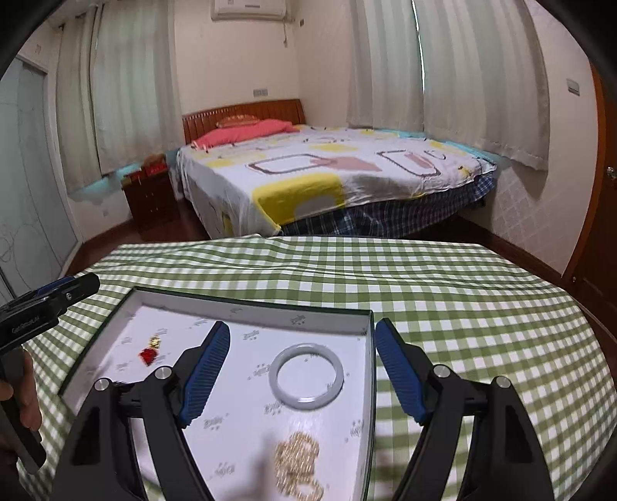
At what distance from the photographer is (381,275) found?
1.127 ft

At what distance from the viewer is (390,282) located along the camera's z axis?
0.297m

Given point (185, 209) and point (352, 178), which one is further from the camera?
point (185, 209)

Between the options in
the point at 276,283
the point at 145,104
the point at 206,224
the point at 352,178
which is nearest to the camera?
the point at 276,283

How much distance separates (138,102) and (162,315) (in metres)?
2.358

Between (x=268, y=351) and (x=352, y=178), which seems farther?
(x=352, y=178)

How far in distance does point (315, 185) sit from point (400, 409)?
0.456 metres

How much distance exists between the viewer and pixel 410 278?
1.050ft

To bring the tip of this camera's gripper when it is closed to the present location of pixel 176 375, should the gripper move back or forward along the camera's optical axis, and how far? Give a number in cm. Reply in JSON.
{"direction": "back", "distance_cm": 5.9}

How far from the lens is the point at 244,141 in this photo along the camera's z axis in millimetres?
1721

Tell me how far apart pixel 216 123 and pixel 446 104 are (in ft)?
6.756

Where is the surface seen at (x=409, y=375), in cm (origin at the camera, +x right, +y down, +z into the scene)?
(4.0, 4.0, 7.3)

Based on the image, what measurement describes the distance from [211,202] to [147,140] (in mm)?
1738

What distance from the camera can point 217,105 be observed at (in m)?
1.942

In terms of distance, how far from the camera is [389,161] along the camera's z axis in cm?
74.6

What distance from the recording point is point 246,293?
0.302 meters

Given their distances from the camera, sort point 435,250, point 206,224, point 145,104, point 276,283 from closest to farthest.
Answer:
point 276,283
point 435,250
point 206,224
point 145,104

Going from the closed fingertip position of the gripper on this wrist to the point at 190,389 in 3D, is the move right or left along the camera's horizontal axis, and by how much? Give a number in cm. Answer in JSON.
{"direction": "left", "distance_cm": 3.9}

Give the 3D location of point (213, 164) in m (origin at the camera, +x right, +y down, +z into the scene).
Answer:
(-0.332, -0.382, 0.802)

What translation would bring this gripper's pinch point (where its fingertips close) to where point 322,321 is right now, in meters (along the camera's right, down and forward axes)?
(0.022, 0.024, 0.113)

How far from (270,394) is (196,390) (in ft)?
0.473

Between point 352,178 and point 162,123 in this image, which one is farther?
point 162,123

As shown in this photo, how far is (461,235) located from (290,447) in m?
1.614

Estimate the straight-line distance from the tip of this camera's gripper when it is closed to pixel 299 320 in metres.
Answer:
0.121

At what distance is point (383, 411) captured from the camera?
169 mm

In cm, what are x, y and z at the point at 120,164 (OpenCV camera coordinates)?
(-169.9, -94.4, 159.1)

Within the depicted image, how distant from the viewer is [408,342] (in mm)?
226
